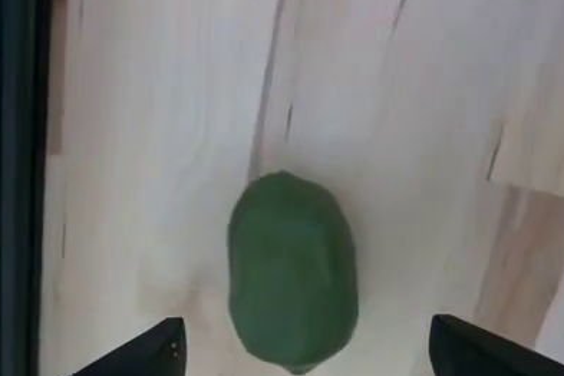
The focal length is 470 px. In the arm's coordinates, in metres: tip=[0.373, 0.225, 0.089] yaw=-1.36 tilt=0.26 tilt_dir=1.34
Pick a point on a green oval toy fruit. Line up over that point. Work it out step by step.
Green oval toy fruit: pixel (292, 271)
Spot straight below the gripper: (330, 280)
Gap right in the picture ~ -0.013 m
Gap up in the picture ~ 0.004 m
Picture right, in the arm's axes = (cos(yaw), sin(yaw)) = (cos(-1.36), sin(-1.36)) = (0.209, -0.978)
Picture up, in the arm's axes = (-sin(yaw), cos(yaw)) = (0.978, 0.209)
Move = gap right * picture right + gap up * picture up = -0.013 * (0.209, -0.978) + 0.004 * (0.978, 0.209) = (0.001, 0.014) m
Goal = tip + move = (0.373, 0.225) + (0.001, 0.014) = (0.374, 0.239) m
Length of the move = sqrt(0.001**2 + 0.014**2) = 0.014 m
Lined up to begin with (within 0.02 m)? 0.014 < 0.02, so yes
